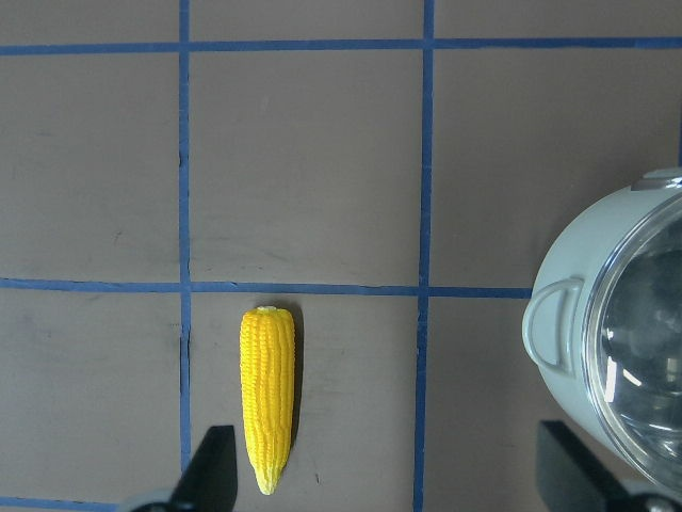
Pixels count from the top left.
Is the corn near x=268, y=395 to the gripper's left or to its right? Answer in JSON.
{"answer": "left"}
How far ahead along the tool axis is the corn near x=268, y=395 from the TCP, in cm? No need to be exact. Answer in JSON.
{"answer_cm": 29}
